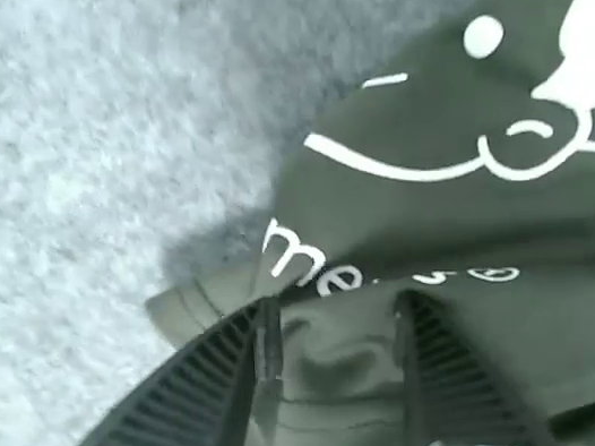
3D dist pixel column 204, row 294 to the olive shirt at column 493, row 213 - 8.8 centimeters
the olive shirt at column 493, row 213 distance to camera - 13.9 centimeters
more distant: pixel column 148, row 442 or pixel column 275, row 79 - Pixel column 275, row 79
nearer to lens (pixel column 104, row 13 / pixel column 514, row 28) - Pixel column 514, row 28
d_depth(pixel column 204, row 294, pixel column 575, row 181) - 2.2 centimeters
